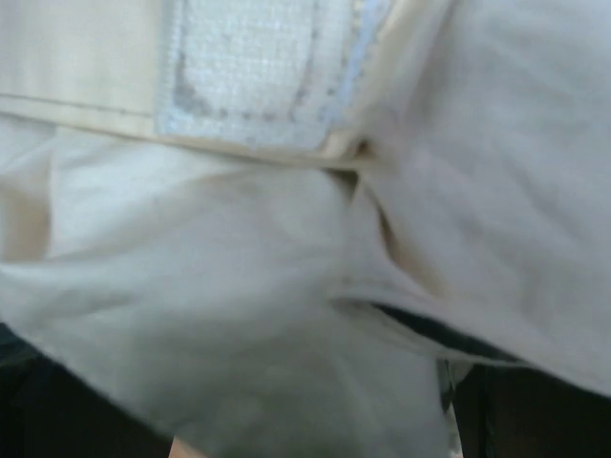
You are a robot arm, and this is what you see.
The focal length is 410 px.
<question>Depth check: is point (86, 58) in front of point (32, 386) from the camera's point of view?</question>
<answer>No.</answer>
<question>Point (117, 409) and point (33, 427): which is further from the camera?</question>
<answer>Point (117, 409).</answer>
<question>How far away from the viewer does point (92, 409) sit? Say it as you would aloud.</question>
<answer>Eighty-four millimetres.</answer>
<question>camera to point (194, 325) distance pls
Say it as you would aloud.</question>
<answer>One hundred two millimetres.</answer>
